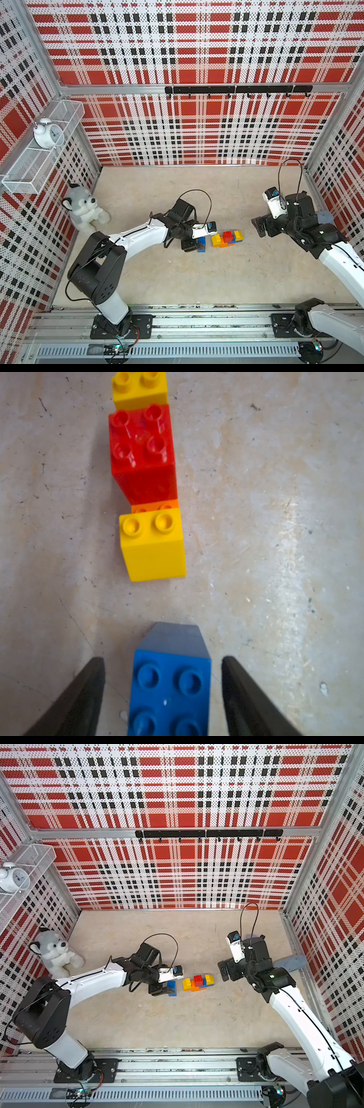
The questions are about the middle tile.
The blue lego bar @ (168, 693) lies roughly 0.022 metres from the fingertips.
